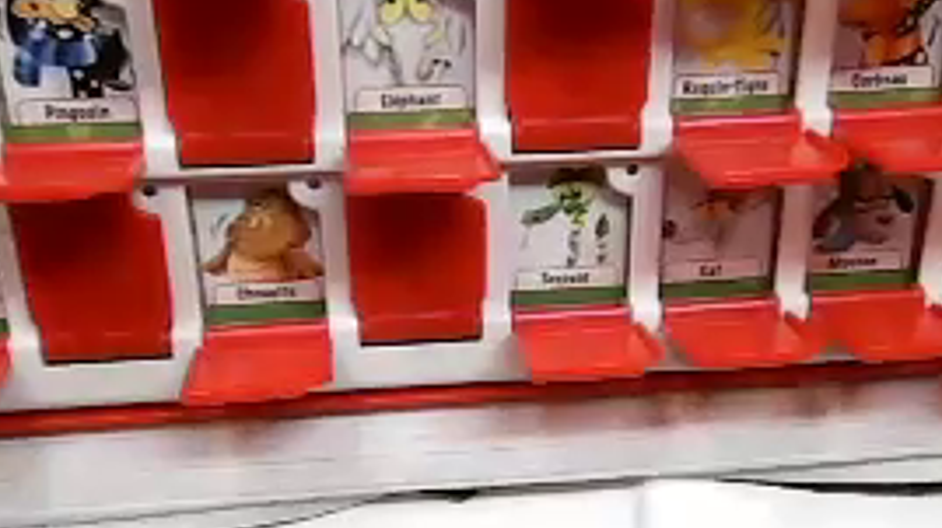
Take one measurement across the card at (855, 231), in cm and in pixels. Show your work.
True span ≈ 2.3 cm
Opposite edges: (813, 228), (917, 237)
Span in the image = sqrt((917 - 813)^2 + (237 - 228)^2) = 104 px
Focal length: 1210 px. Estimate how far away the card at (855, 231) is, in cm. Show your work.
Distance from the camera = focal length * true span / span in the image = 1210 * 2.3 / 104 = 26.8 cm
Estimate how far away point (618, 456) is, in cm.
26.9
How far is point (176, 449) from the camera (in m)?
0.258
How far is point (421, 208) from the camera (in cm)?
24.0
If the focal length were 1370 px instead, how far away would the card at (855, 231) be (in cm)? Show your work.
Distance from the camera = focal length * true span / span in the image = 1370 * 2.3 / 104 = 30.3 cm
